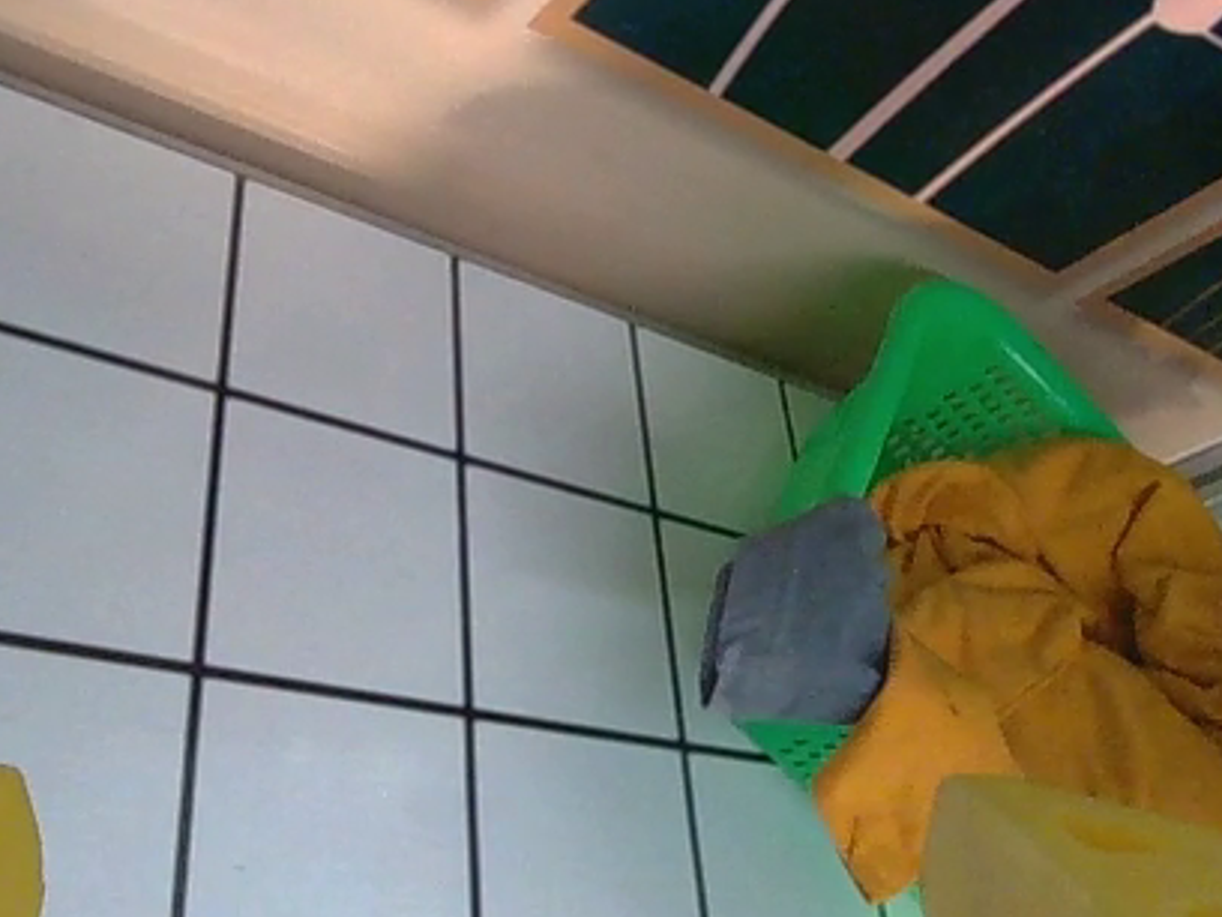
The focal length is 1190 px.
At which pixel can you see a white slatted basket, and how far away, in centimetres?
no white slatted basket in view

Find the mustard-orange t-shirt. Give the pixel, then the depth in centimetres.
(1037, 630), 49 centimetres

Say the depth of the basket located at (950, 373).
approx. 57 centimetres

